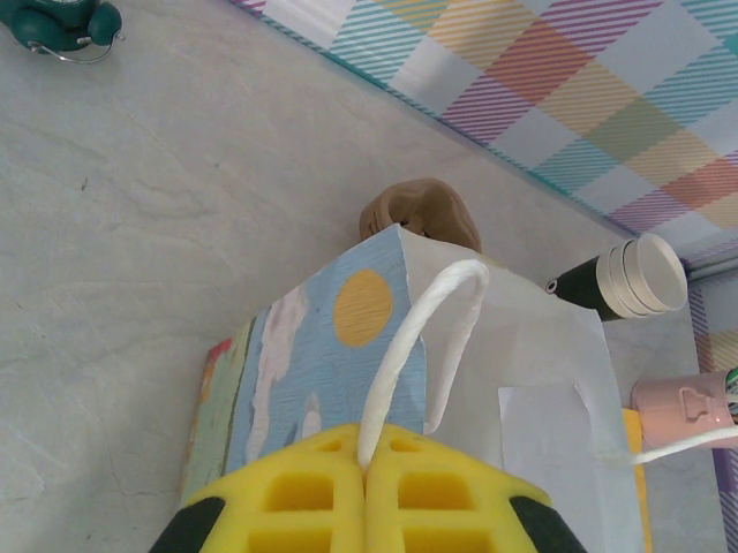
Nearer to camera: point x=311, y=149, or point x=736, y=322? Point x=311, y=149.
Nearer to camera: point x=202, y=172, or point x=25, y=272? Point x=25, y=272.
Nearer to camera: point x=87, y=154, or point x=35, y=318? Point x=35, y=318.
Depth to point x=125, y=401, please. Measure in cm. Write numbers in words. Thirty-four centimetres.
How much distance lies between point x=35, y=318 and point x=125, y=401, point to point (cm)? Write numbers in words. Nine centimetres.
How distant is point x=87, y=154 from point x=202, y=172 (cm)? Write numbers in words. Nine centimetres.
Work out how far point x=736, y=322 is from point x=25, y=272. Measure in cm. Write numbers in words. One hundred one centimetres.
